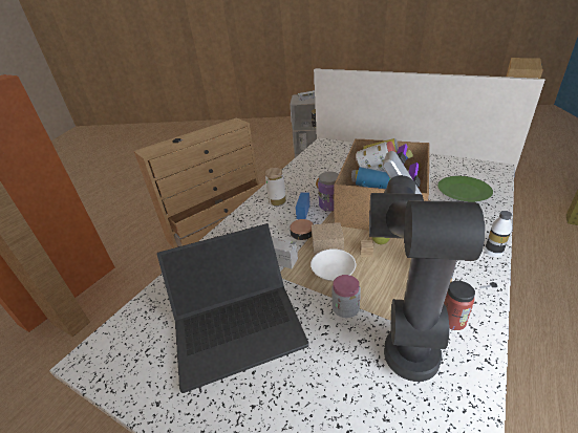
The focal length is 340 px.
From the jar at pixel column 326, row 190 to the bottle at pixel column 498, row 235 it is 0.6m.
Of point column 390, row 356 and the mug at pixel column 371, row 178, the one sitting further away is the mug at pixel column 371, row 178.
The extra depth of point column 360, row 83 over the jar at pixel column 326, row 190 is 0.4m.
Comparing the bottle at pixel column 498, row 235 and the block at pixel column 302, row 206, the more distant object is the block.
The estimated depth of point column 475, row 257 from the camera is 0.5m.
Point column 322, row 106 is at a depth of 1.8m.
